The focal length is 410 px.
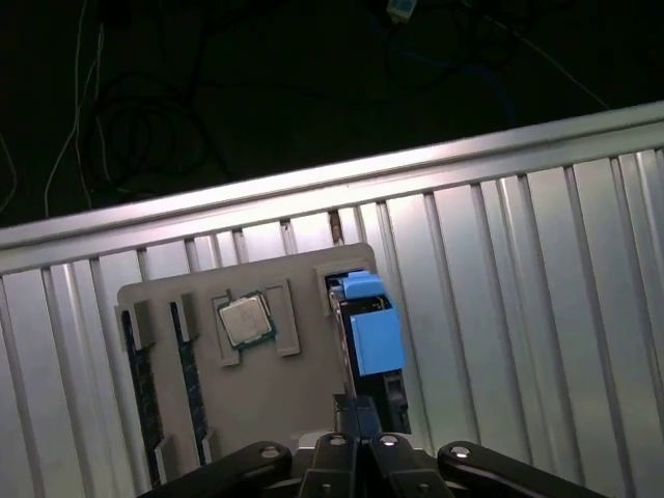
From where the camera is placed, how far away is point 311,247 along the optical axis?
1.101 ft

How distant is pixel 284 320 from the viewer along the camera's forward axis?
0.320 meters

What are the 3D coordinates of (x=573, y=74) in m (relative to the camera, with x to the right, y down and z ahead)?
(0.677, -0.506, 1.139)

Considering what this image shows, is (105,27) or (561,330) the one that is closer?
(561,330)

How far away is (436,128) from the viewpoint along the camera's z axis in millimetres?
1134

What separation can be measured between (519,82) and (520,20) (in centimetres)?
17.6

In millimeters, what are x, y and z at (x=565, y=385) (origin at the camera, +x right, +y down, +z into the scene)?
(195, 109, 338)

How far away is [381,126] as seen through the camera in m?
1.137

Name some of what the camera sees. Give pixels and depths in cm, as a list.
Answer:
- flat grey holder (271, 398): 32.8 cm
- square silver processor chip (246, 321): 31.5 cm
- ribbed metal table (519, 292): 33.9 cm
- disk (372, 336): 17.6 cm

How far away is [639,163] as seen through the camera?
34.0 centimetres

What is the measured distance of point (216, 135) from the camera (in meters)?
1.140

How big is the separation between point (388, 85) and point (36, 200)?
1048mm

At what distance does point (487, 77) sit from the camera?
1.137 meters

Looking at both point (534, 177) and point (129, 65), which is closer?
point (534, 177)

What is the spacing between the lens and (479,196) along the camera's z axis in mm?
341

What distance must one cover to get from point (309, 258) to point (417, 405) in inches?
5.92

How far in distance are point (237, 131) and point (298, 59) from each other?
0.860 ft
